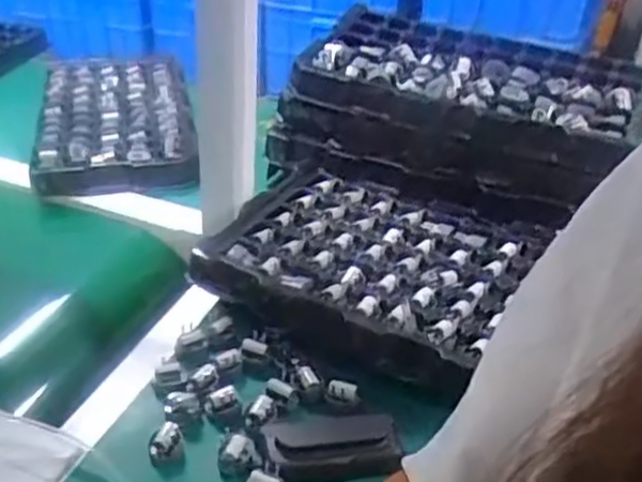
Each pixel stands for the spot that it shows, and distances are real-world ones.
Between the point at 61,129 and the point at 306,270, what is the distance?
482 mm

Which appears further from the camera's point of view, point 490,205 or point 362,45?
point 362,45

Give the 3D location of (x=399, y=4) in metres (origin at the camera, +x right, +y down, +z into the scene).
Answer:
(0.245, -0.768, 2.709)

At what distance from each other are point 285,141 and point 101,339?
305 mm

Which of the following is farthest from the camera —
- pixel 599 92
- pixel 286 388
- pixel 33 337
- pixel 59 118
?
pixel 59 118

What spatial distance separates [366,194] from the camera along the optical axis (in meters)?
0.820

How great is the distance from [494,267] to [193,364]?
284 millimetres

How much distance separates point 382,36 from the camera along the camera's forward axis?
0.966 meters

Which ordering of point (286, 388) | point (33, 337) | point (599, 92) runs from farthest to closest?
point (599, 92)
point (33, 337)
point (286, 388)

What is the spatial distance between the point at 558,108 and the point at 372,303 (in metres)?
0.311

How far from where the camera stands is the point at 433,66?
0.900 metres

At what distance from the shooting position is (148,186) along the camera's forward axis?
3.022 feet

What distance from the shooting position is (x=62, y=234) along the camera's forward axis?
0.886 metres

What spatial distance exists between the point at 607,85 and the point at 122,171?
53.7 centimetres

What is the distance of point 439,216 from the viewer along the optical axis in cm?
79.8

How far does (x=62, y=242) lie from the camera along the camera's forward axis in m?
0.885

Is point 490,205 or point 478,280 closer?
point 478,280

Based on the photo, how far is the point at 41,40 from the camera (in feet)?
4.270

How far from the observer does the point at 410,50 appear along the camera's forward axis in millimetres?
932

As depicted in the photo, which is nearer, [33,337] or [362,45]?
[33,337]

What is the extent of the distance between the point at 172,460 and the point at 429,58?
563 millimetres

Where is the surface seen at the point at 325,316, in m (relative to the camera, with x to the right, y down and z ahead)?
(0.003, 0.065, 0.660)

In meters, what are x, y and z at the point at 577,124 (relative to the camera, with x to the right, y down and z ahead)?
(0.242, -0.108, 0.807)
